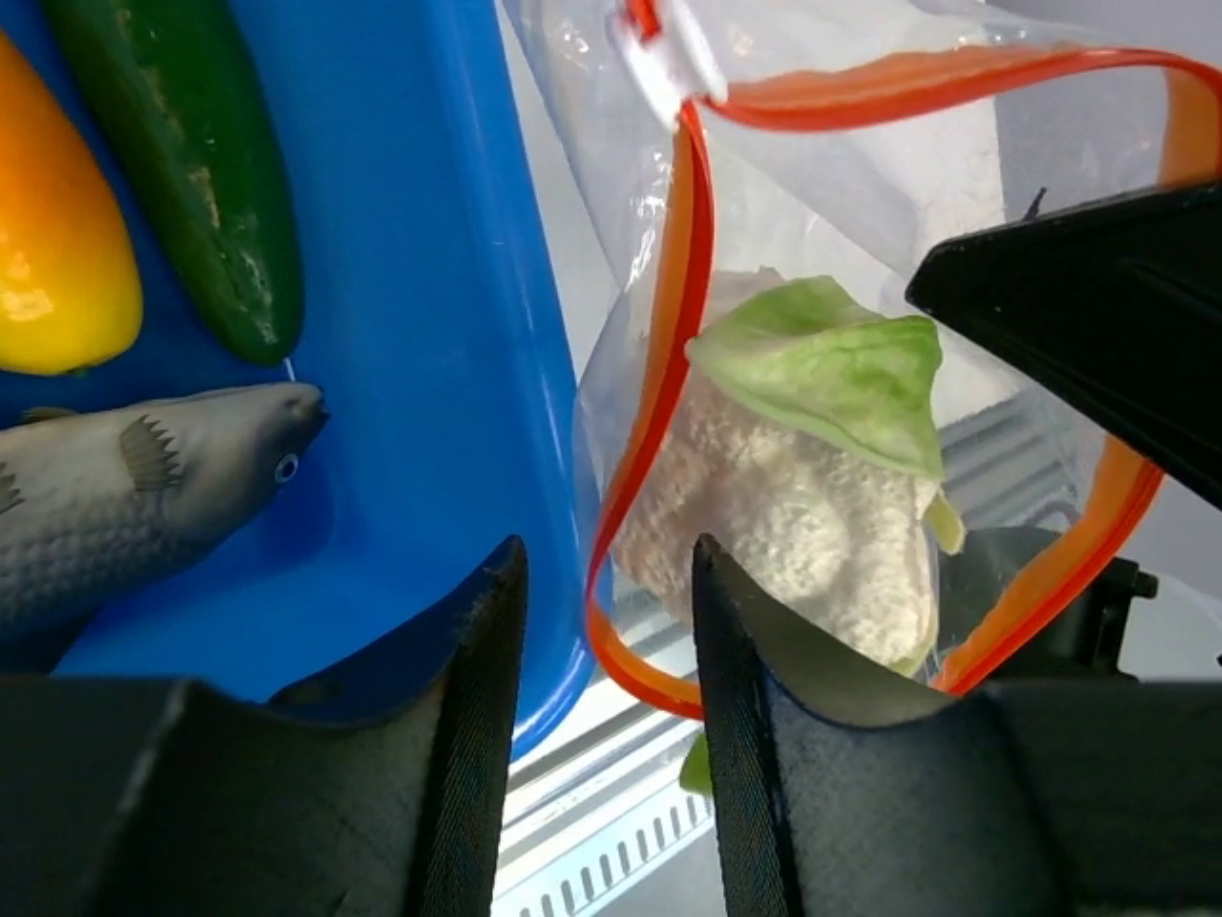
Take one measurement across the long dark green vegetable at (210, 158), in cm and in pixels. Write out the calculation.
Physical span ≈ 4.4 cm
Edges: (136, 193), (274, 128)
Span in pixels = √((274 - 136)² + (193 - 128)²) = 153 px
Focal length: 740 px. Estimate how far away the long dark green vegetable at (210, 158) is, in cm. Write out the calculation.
Distance = focal length · physical span / span in pixels = 740 · 4.4 / 153 = 21.3 cm
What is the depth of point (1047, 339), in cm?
14.3
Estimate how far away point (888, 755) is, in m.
0.044
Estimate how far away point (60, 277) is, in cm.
18.6
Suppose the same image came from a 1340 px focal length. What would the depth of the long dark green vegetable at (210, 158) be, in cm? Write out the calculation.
Distance = focal length · physical span / span in pixels = 1340 · 4.4 / 153 = 38.5 cm
